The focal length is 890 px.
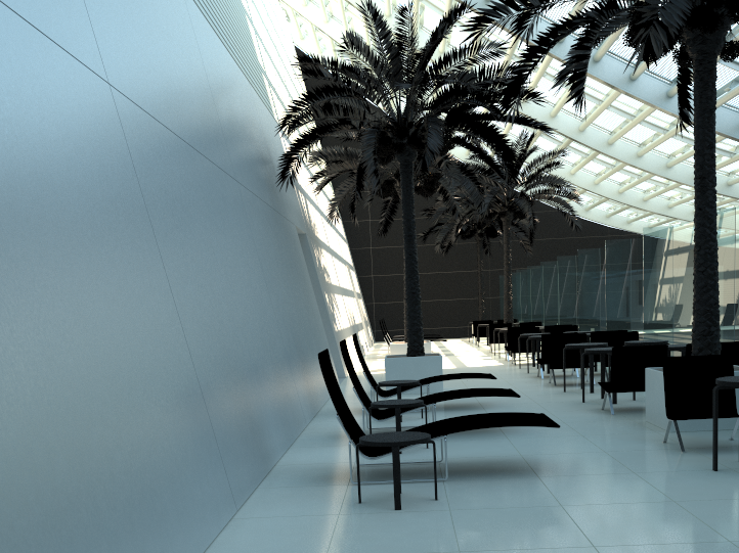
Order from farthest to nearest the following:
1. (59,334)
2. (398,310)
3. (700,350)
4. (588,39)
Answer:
(398,310) → (700,350) → (588,39) → (59,334)

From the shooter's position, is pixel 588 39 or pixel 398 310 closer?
pixel 588 39

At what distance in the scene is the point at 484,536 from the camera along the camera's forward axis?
561 centimetres

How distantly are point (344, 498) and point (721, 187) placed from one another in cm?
2382

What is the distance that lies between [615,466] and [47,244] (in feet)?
17.5

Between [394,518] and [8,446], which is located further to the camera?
[394,518]

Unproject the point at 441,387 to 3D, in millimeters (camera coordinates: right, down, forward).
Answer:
(1254, 1929, 15423)

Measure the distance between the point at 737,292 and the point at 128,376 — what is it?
9.69 metres

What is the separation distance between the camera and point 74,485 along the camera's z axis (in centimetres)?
393

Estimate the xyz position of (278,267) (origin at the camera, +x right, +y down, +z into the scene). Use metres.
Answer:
(-1.35, -0.12, 13.58)

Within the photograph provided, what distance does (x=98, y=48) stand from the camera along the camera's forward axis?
684 centimetres

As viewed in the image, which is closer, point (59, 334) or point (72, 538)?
point (72, 538)

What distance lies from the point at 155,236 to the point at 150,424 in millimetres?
1918

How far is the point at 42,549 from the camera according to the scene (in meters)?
3.44

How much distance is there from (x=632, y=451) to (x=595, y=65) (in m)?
15.1

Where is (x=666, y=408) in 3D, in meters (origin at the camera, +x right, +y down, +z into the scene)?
(3.01, 1.32, 8.91)

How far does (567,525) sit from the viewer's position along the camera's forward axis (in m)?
5.77

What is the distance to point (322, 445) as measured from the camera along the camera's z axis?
9.94m

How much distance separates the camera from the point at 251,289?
10.4m

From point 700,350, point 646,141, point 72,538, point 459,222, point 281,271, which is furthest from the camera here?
point 459,222

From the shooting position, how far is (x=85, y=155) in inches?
224

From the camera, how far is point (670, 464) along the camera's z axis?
25.5 feet

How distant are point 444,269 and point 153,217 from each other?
34.1 meters
